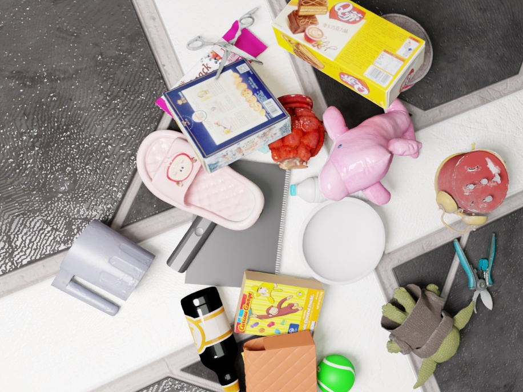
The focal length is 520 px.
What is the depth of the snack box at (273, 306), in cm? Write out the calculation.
Edges: (237, 303), (321, 302)
True span ≈ 13.5 cm
Apparent span = √((321 − 237)² + (303 − 302)²) = 84 px
Depth = focal length × true span ÷ apparent span = 520 × 13.5 ÷ 84 = 83.6 cm
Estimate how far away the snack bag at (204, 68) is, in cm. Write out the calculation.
Edges: (252, 32), (170, 115)
True span ≈ 19.1 cm
Apparent span = √((252 − 170)² + (115 − 32)²) = 117 px
Depth = focal length × true span ÷ apparent span = 520 × 19.1 ÷ 117 = 84.9 cm
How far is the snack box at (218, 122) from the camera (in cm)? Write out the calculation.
Edges: (183, 134), (270, 90)
True span ≈ 14.8 cm
Apparent span = √((270 − 183)² + (134 − 90)²) = 97 px
Depth = focal length × true span ÷ apparent span = 520 × 14.8 ÷ 97 = 79.3 cm
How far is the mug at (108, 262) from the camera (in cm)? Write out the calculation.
Edges: (122, 234), (81, 301)
True span ≈ 11.5 cm
Apparent span = √((122 − 81)² + (301 − 234)²) = 79 px
Depth = focal length × true span ÷ apparent span = 520 × 11.5 ÷ 79 = 75.7 cm
